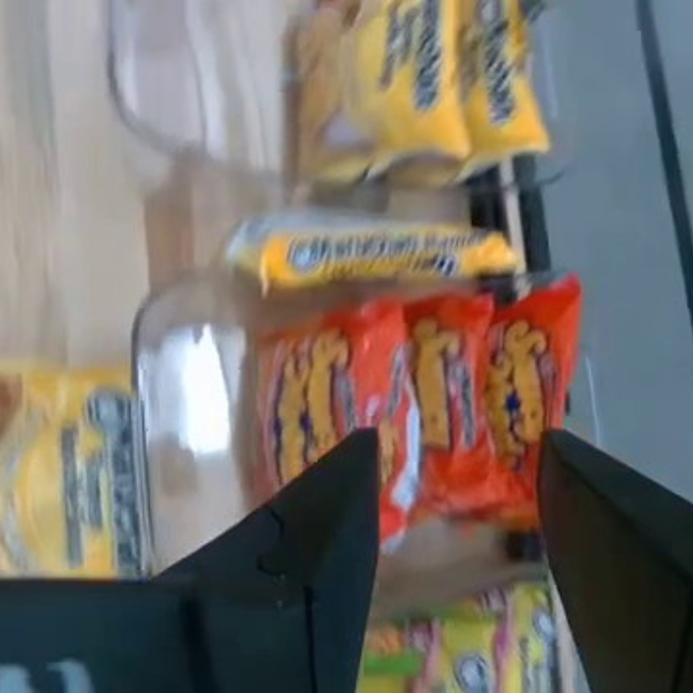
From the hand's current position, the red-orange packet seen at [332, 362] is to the left.
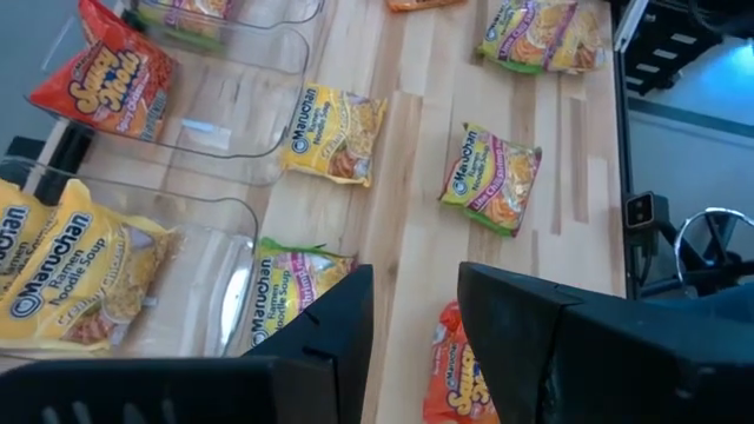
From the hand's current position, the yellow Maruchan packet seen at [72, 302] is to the left.
